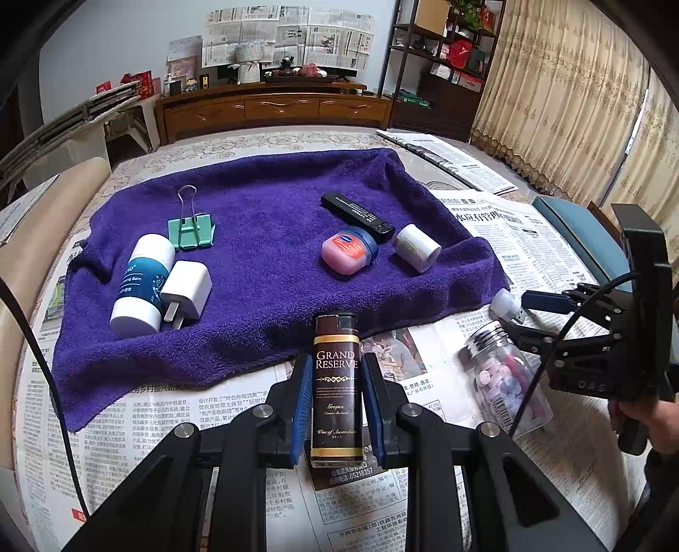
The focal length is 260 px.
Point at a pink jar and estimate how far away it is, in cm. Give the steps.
Position in the image: (350, 250)
Opposite edges: (327, 263), (372, 237)
Span in the image = √((372 − 327)² + (263 − 237)²) = 52 px
True span ≈ 4.1 cm
Depth = focal length × true span / span in the image = 260 × 4.1 / 52 = 20.5 cm
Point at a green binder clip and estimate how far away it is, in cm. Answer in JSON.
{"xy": [189, 232], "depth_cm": 19.3}
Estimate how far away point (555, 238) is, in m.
0.33
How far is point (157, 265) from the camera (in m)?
0.15
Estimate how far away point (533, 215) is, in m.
0.36
